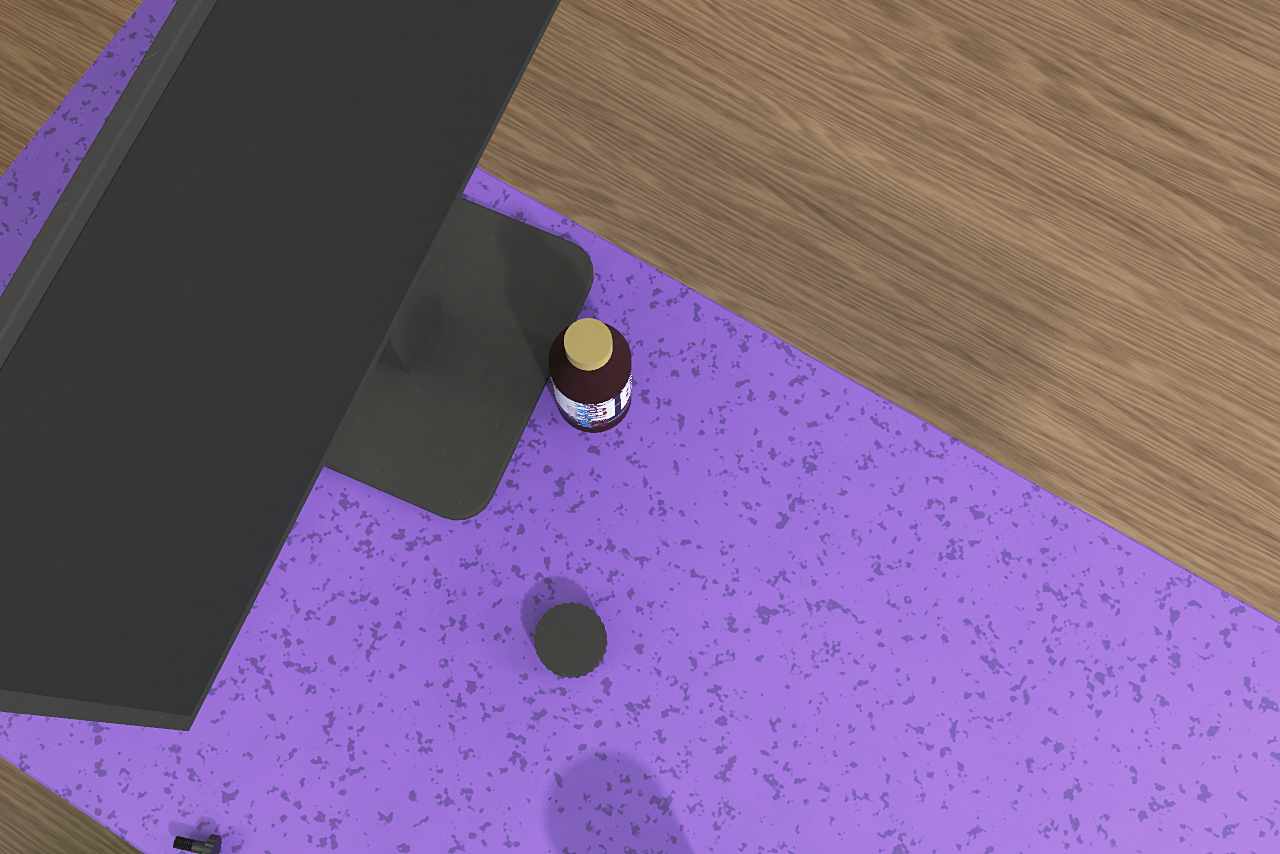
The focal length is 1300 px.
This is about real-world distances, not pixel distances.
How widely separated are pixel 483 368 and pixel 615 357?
5.21 inches

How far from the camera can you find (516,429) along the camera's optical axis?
2.959ft

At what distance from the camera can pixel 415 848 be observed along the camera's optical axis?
2.751 ft

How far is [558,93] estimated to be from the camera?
1972 mm

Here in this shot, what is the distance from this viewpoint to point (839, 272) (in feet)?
6.229

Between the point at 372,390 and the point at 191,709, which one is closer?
the point at 191,709

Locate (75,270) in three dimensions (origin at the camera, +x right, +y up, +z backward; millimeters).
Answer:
(-195, 54, -448)

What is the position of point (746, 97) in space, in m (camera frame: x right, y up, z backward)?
(0.162, 0.501, -1.972)

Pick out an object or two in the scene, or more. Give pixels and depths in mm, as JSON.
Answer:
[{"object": "bottle", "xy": [591, 375], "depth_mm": 816}, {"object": "monitor", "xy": [259, 330], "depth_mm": 615}]

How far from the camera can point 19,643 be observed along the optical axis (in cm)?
51.5

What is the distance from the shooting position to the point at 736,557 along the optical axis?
889 millimetres

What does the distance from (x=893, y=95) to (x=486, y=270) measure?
3.998ft

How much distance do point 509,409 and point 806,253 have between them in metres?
1.083

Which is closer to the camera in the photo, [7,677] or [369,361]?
[7,677]

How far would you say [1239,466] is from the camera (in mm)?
1825

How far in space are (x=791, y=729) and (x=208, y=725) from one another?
38.6 centimetres

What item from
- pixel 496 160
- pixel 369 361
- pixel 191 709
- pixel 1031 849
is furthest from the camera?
pixel 496 160

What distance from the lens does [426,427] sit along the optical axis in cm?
90.2
